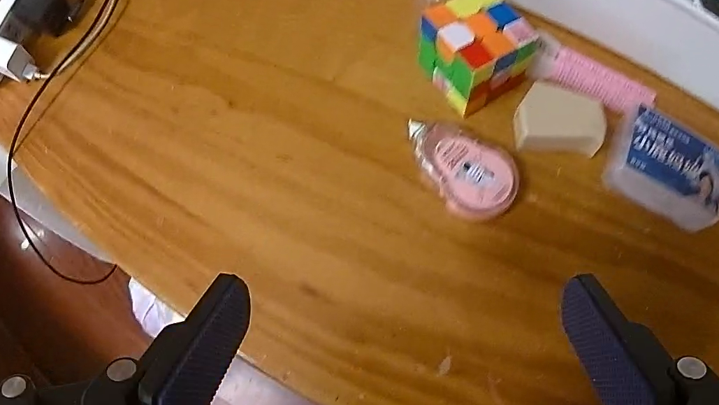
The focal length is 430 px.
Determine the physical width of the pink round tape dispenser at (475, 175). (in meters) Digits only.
0.043
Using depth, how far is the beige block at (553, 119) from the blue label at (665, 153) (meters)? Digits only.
0.081
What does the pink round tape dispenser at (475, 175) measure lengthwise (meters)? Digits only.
0.068
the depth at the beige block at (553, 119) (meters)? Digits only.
0.261
